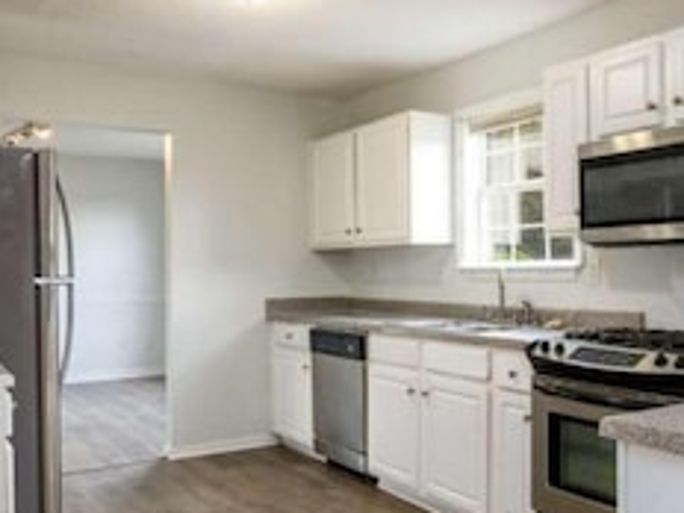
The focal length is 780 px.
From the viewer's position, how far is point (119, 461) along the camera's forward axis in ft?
17.2

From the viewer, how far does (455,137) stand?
187 inches

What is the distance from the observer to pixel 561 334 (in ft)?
11.5

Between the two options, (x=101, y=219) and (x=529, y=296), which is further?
(x=101, y=219)

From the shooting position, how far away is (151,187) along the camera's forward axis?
9.39 metres

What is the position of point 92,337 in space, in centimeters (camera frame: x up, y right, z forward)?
(-90, -267, 905)

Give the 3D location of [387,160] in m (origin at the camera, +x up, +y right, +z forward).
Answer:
(0.59, 0.31, 4.87)

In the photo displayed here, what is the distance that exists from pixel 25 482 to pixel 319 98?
3.55 m

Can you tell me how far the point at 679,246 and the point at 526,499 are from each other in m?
1.27

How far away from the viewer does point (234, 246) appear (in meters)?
5.51

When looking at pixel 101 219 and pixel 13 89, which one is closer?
pixel 13 89

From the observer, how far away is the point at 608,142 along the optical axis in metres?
3.10

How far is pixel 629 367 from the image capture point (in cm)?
267

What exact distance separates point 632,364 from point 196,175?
11.4 feet

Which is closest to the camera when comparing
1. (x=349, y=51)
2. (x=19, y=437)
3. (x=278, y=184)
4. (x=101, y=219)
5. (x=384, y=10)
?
(x=19, y=437)

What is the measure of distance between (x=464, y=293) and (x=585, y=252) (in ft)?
3.38

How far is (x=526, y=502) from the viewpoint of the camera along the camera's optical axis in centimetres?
323

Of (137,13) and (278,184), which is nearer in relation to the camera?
(137,13)

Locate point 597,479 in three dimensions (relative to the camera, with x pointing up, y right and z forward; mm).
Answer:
(-828, 960, 2804)

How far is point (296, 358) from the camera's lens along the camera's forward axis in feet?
17.1

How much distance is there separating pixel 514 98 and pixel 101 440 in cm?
384

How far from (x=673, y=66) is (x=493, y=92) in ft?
5.28

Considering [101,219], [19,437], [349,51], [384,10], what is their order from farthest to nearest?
[101,219]
[349,51]
[384,10]
[19,437]
